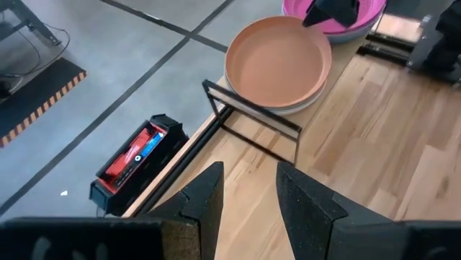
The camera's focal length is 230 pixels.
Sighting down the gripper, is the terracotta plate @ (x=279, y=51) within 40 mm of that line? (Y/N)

N

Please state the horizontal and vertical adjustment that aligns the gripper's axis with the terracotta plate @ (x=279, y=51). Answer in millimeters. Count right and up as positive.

(76, 48)

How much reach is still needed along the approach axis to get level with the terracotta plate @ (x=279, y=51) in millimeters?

362

